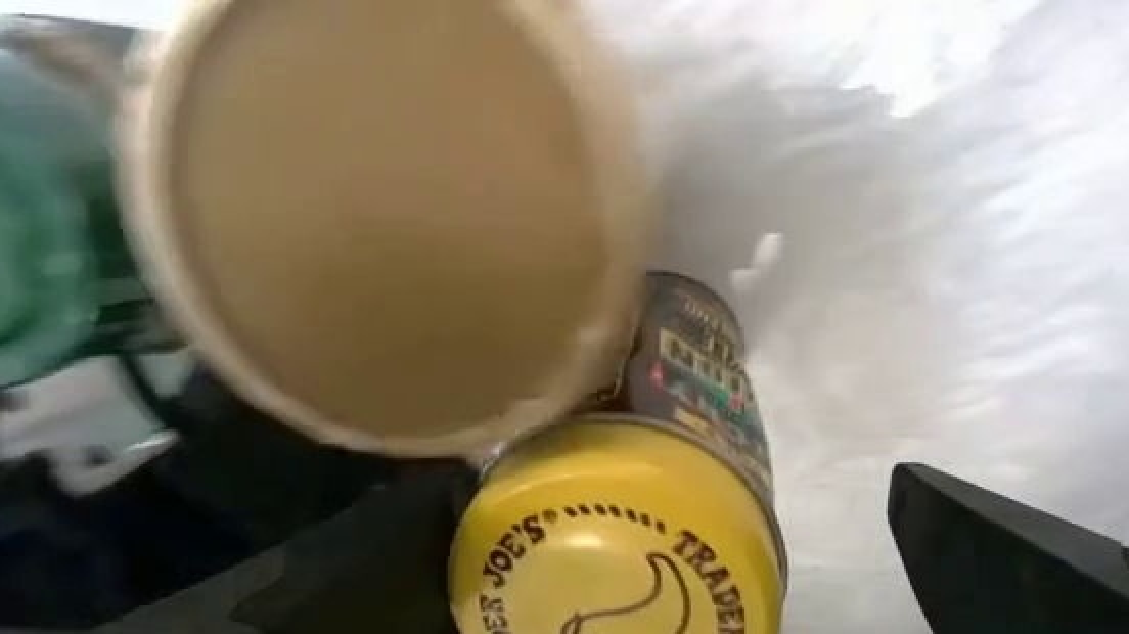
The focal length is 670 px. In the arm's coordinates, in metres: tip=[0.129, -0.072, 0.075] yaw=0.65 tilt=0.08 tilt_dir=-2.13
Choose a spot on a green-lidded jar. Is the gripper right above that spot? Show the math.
Green-lidded jar: pixel (52, 293)
Where the gripper would land: (680, 489)
Error right in the image ~ -0.084 m
Error up in the image ~ 0.036 m
Image right, in the arm's axes = (cos(yaw), sin(yaw)) = (cos(0.65), sin(0.65)) = (0.796, 0.605)
Image up, in the arm's axes = (-sin(yaw), cos(yaw)) = (-0.605, 0.796)
Move = error right * image right + error up * image up = -0.084 * (0.796, 0.605) + 0.036 * (-0.605, 0.796) = (-0.089, -0.022) m
New position = tip + move = (0.129, -0.072) + (-0.089, -0.022) = (0.040, -0.094) m
Distance to move = sqrt((-0.089)**2 + (-0.022)**2) = 0.092 m
Lined up (within 0.02 m)? 0.092 >= 0.02, so no
